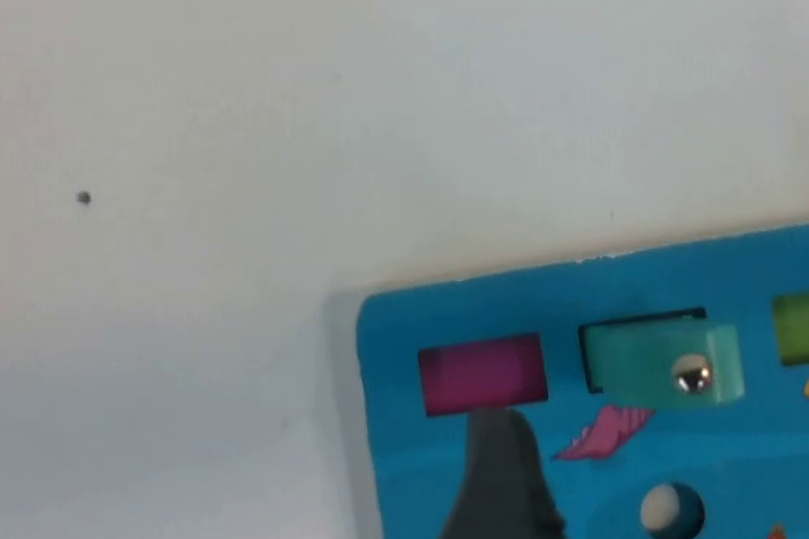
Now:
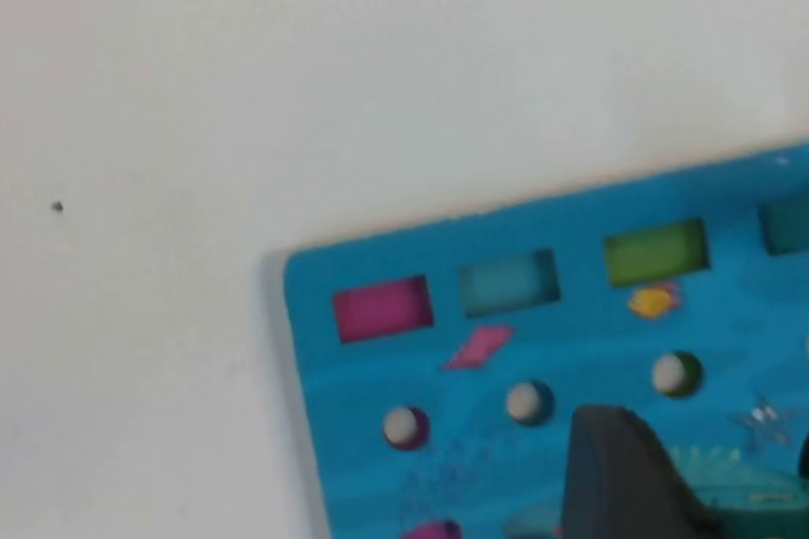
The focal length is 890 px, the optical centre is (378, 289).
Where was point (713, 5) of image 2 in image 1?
out of view
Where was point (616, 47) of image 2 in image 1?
out of view
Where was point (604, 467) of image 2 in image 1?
on the gripper
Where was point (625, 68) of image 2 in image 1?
out of view
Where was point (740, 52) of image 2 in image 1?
out of view
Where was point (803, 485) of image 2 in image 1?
on the gripper
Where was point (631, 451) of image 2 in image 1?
on the gripper
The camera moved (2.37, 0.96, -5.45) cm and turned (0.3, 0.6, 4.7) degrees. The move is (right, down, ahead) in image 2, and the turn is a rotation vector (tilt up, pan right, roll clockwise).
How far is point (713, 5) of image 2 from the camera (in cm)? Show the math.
In image 1: out of view, so can't triangulate
Depth: about 21.3 cm
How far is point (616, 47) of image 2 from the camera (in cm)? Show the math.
In image 1: out of view, so can't triangulate
Depth: about 21.4 cm
